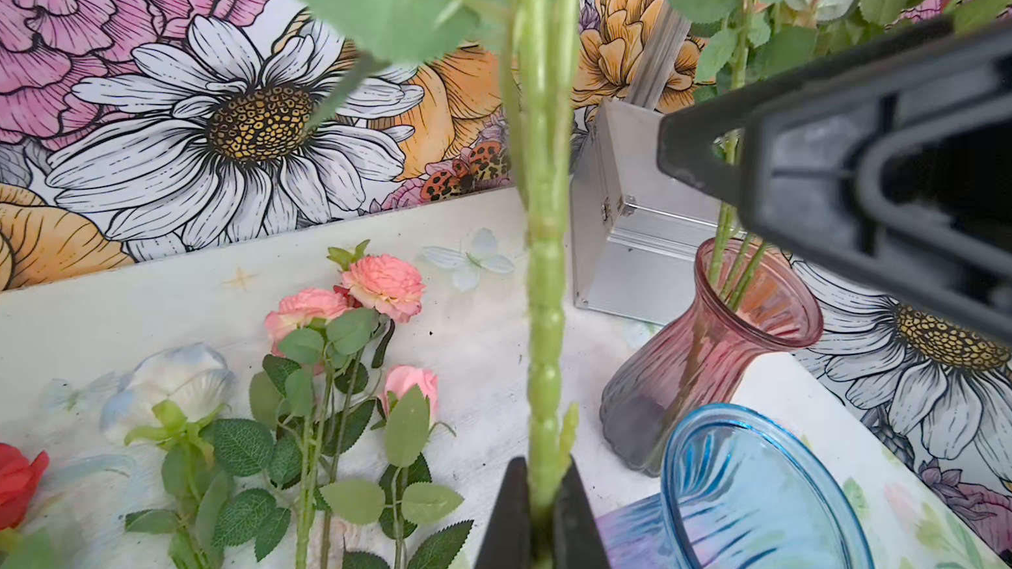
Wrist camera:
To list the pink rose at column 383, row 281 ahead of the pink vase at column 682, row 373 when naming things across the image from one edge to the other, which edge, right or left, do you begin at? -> Left.
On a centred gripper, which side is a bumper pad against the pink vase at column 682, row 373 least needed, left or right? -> Left.
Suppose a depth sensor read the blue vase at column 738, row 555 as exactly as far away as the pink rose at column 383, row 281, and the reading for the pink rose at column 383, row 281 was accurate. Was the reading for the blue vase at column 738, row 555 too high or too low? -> Too high.
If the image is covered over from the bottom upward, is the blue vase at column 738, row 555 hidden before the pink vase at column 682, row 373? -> Yes.
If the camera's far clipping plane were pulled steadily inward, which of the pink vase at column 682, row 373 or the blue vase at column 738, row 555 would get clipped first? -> The pink vase.
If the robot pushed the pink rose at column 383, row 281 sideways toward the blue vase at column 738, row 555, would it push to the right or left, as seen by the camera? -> Right.
